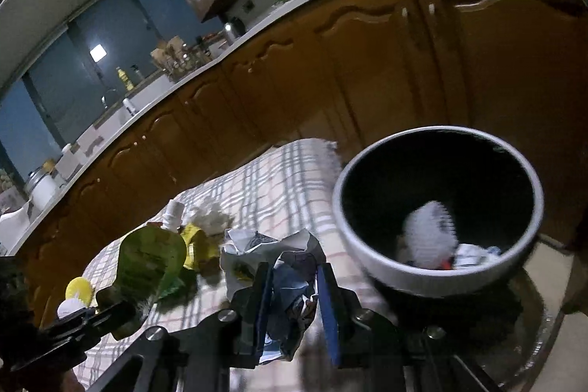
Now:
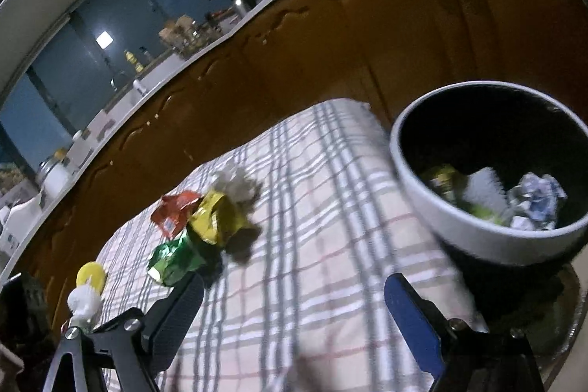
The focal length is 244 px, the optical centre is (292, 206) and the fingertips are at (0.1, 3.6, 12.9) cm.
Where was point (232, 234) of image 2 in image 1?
[205, 261]
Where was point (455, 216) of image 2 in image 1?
[374, 258]
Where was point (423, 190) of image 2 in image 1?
[351, 237]
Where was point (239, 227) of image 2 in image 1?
[212, 256]
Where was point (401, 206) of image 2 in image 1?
[338, 245]
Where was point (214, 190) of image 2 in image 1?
[192, 224]
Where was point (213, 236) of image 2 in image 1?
[189, 263]
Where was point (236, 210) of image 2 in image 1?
[209, 242]
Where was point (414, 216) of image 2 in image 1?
[347, 254]
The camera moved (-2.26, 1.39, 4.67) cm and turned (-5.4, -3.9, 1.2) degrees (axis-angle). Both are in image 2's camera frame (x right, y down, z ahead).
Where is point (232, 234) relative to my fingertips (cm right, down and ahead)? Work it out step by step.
In image 1: (205, 261)
Lens distortion: small
Without the rotation = (205, 261) rotated by (5.4, 3.9, -1.2) degrees = (225, 238)
Disparity in x = 225 - 232 = -7 px, too small to triangulate
Depth: about 22.8 cm
Right of the camera: about -5.8 cm
Down from the camera: about 2.6 cm
Offset = (right, down, depth) - fingertips = (-5.8, 2.6, 22.8) - (0.1, 3.6, 12.9) = (-5.9, -1.0, 9.9) cm
Between the fingers? no
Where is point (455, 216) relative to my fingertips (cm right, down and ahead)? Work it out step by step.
In image 1: (374, 258)
Lens distortion: too large to triangulate
Depth: about 11.4 cm
Right of the camera: about 9.1 cm
Down from the camera: about 0.5 cm
Offset = (right, down, depth) - fingertips = (9.1, 0.5, 11.4) - (0.1, 3.6, 12.9) = (9.0, -3.1, -1.5) cm
Between the fingers? no
